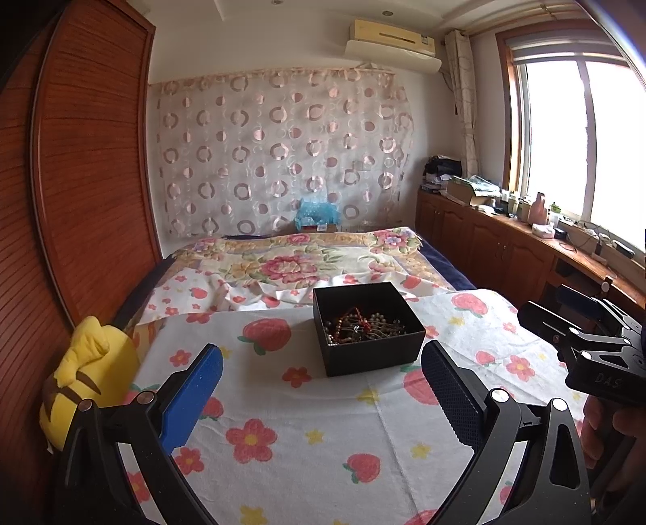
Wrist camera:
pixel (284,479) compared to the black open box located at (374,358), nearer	pixel (284,479)
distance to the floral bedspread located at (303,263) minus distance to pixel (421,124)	-66 cm
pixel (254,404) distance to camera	25 cm
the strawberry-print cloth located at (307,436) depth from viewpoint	22 cm
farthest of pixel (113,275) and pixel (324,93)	pixel (324,93)
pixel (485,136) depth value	156 cm
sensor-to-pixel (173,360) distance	30 cm
